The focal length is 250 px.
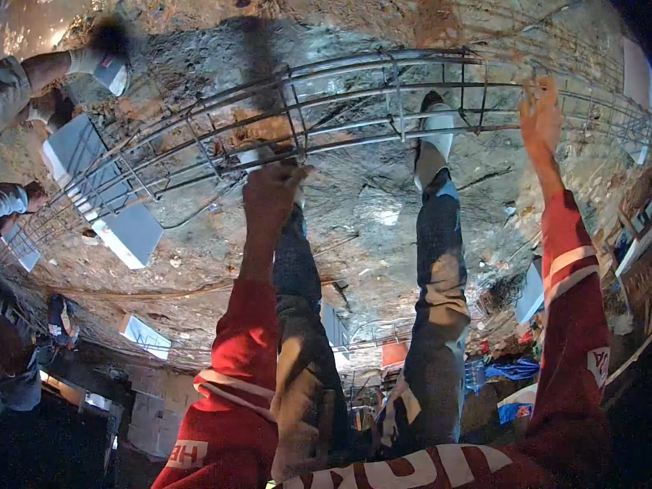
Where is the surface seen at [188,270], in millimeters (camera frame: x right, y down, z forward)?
(-713, 145, 1159)

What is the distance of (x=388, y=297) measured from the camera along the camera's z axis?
139.3 cm

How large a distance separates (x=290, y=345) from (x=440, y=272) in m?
0.343

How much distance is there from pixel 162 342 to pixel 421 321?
2.189 m

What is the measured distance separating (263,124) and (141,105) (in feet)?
1.311

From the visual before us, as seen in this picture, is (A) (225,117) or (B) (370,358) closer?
(A) (225,117)

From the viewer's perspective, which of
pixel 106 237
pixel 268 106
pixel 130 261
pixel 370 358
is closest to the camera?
pixel 268 106

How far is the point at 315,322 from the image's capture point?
51.4cm

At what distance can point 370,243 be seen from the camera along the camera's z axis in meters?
1.038

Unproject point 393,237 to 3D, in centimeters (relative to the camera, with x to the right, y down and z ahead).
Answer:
(28.1, -2.7, 101.2)

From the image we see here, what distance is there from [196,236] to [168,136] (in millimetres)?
462

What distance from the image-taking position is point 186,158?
0.667 meters

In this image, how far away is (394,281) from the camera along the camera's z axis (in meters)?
1.267

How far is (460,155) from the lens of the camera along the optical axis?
26.56 inches

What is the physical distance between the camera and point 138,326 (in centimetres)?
173.7

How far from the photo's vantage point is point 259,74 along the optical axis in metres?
0.517

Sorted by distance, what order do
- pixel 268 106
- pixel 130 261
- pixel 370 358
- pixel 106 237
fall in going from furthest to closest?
pixel 370 358 → pixel 130 261 → pixel 106 237 → pixel 268 106

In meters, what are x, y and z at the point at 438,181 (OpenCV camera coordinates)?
(0.292, -0.159, 0.584)

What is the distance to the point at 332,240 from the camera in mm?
1017

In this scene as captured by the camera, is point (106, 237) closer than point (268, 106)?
No

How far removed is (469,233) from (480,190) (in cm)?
24.8

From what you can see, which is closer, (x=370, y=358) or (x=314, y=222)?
(x=314, y=222)

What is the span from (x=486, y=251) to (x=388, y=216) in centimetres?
62.0
